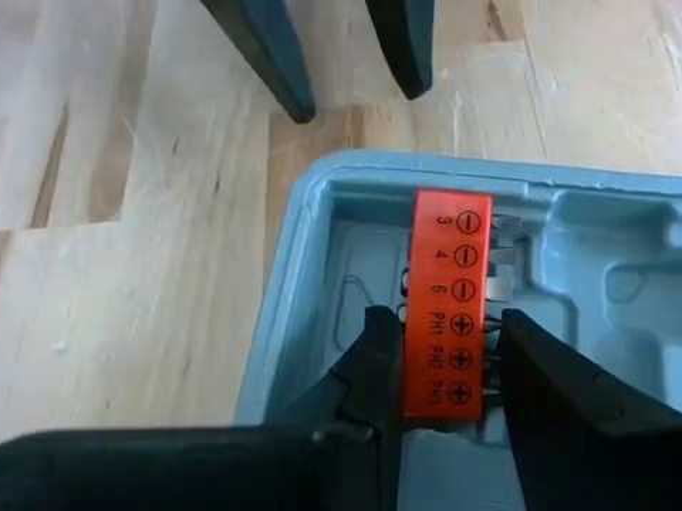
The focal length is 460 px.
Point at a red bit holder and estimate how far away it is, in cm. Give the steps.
Location: (445, 270)
Opposite edges: (440, 419), (451, 190)
Size in the image = sqrt((451 - 440)^2 + (419 - 190)^2) = 229 px
Physical size ≈ 5.3 cm
Distance from the camera = focal length * physical size / size in the image = 460 * 5.3 / 229 = 10.6 cm
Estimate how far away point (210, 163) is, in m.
0.137
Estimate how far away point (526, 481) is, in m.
0.083
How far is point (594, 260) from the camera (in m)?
0.120
